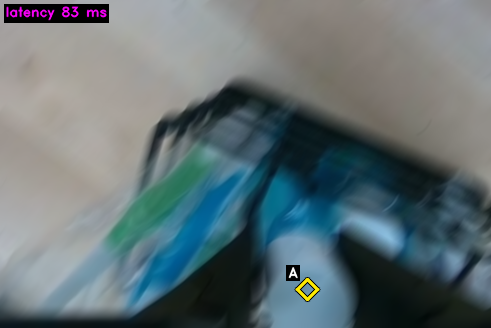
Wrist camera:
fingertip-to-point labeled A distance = 30mm.
